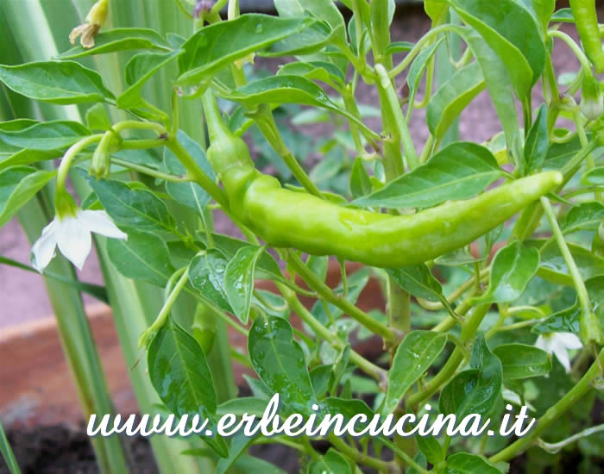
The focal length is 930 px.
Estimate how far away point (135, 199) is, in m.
0.277
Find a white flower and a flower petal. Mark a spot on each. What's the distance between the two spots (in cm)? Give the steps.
White flower: pixel (72, 237), depth ≈ 23.6 cm
Flower petal: pixel (73, 240), depth ≈ 23.6 cm
Difference across the image ≈ 0.1 cm
Depth difference = 23.6 - 23.6 = 0.0 cm
Straight-line distance = √(difference across the image² + depth difference²) = √(0.1² + 0.0²) = 0.1 cm
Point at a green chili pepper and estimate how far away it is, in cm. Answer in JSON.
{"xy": [356, 224], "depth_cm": 23.1}
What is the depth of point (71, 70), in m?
0.233
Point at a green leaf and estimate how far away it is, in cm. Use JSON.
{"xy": [440, 179], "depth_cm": 21.6}
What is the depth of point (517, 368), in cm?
28.5
